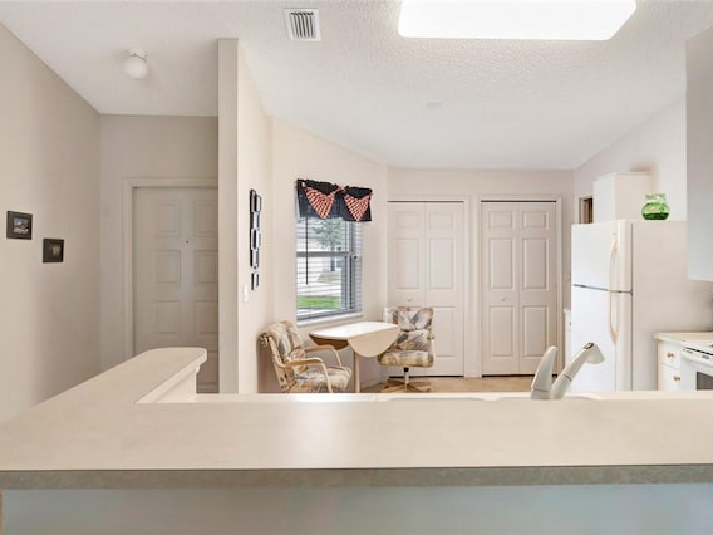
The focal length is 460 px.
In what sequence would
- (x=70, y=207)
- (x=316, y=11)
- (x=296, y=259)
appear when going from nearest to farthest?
(x=316, y=11) < (x=70, y=207) < (x=296, y=259)

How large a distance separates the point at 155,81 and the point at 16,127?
907 mm

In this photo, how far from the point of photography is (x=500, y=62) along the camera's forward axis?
288 cm

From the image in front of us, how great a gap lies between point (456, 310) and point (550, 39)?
3.17 m

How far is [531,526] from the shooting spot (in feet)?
2.82

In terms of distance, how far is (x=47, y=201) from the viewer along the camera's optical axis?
9.79ft

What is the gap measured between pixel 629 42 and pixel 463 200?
2580 mm

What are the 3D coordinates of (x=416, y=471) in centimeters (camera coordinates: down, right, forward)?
(33, 9, 73)

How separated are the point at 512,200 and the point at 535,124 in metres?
1.35

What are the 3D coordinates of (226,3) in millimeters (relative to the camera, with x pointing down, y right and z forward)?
(-1299, -640, 2239)

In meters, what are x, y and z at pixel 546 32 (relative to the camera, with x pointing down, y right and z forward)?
(-1.25, 1.01, 2.46)

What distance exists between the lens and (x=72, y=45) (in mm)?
2698

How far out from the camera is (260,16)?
2.35 meters

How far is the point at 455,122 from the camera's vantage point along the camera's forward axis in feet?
12.8

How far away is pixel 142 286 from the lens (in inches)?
150

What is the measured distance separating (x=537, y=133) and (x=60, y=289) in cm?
407

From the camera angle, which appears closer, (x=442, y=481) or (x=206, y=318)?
(x=442, y=481)

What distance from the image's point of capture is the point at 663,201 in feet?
10.9

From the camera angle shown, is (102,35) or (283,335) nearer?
(102,35)

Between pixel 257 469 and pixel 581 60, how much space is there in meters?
3.12

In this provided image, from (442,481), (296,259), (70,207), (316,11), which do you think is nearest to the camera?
(442,481)

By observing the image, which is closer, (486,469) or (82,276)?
(486,469)

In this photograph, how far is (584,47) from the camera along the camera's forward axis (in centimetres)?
273
